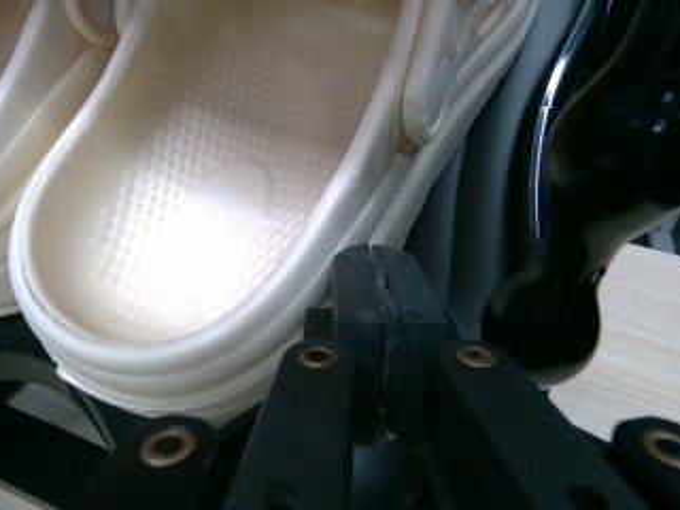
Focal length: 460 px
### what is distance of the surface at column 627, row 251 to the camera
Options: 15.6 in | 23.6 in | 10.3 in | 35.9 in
15.6 in

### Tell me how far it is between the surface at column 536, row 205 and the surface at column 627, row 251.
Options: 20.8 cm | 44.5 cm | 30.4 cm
30.4 cm

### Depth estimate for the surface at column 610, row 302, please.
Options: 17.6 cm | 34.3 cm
34.3 cm

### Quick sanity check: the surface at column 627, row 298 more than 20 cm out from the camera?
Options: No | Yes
Yes

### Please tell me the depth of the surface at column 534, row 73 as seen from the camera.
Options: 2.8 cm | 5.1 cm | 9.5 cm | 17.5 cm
17.5 cm

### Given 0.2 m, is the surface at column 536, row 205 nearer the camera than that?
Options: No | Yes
Yes

